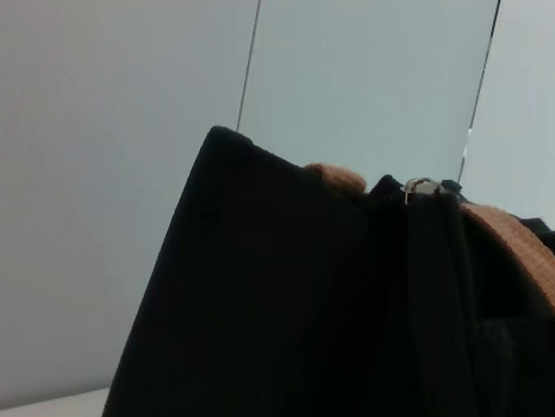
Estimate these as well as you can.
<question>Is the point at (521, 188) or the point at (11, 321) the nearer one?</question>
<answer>the point at (11, 321)</answer>
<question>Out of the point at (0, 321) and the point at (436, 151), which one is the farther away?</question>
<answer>the point at (436, 151)</answer>
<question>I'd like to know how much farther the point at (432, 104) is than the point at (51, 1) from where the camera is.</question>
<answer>34.2 centimeters</answer>
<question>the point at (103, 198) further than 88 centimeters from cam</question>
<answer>no</answer>
